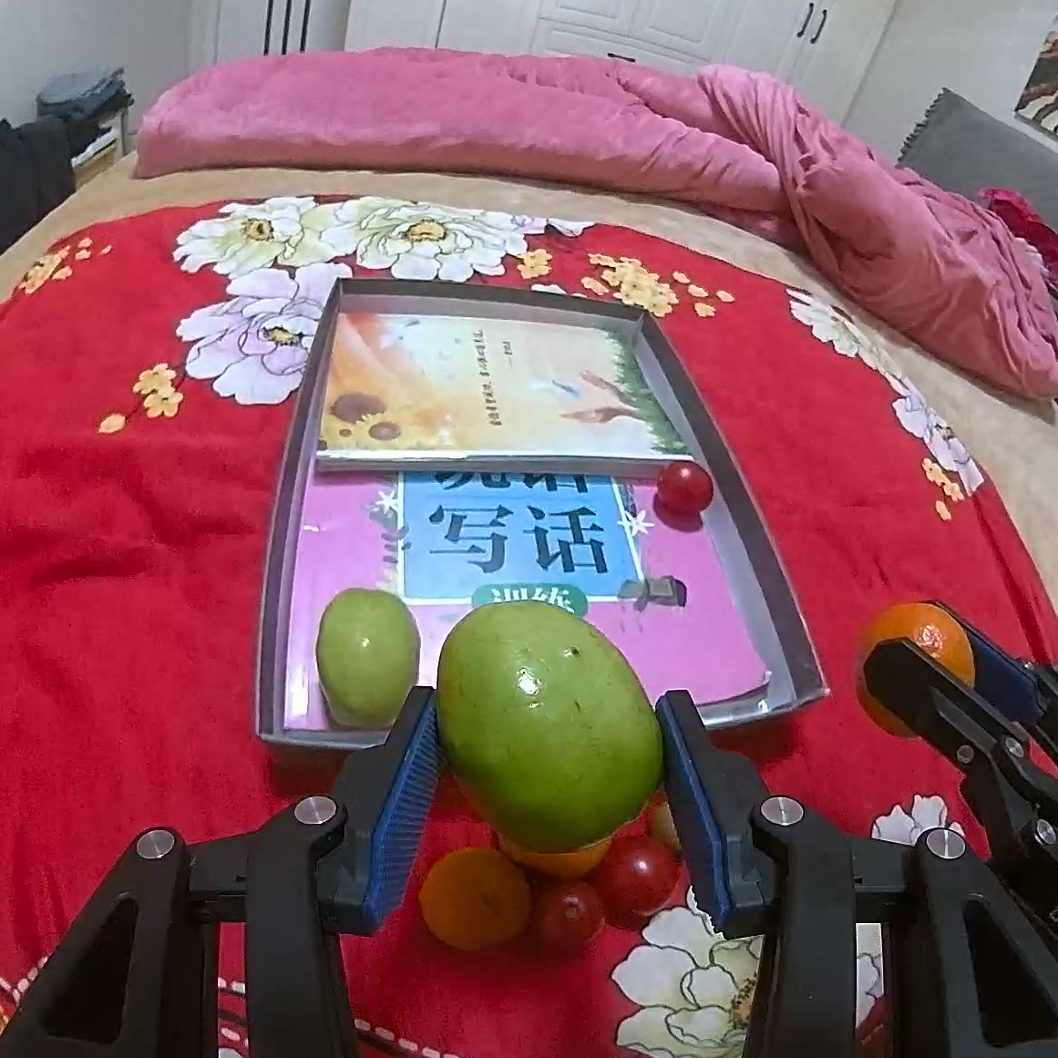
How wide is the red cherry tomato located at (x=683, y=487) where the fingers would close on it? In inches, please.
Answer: roughly 1.2 in
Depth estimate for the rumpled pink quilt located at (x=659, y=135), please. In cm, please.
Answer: roughly 60.1 cm
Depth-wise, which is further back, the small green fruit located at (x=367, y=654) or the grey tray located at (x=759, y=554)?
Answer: the grey tray
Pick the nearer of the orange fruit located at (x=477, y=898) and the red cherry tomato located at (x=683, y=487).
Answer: the orange fruit
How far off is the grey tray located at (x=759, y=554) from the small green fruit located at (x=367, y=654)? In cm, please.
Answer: roughly 19.2 cm
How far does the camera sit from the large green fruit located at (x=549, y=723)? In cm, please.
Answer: roughly 9.4 cm
